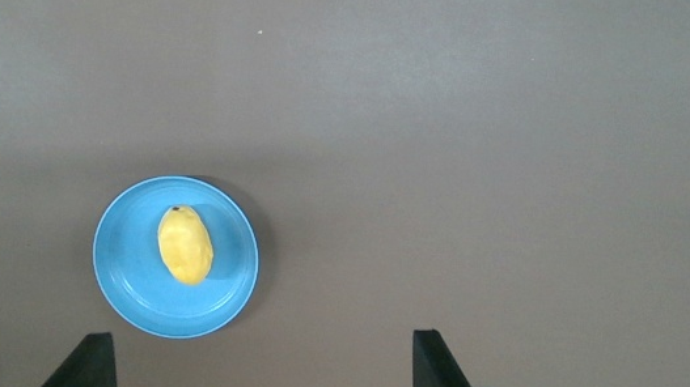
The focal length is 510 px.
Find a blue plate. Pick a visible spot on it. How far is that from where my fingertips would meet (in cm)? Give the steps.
Where the fingertips would meet: pixel (264, 340), depth ≈ 16.4 cm
Blue plate: pixel (165, 307), depth ≈ 62.0 cm
Ahead = object depth - fingertip depth = 62.0 - 16.4 = 45.6 cm
Right of the fingertips ≈ -15.1 cm
Down from the fingertips ≈ 12.6 cm
Distance = √(ahead² + right² + down²) = √(45.6² + (-15.1)² + 12.6²) = 49.7 cm
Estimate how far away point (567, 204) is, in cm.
59.0
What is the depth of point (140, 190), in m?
0.60
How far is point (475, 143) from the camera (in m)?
0.59
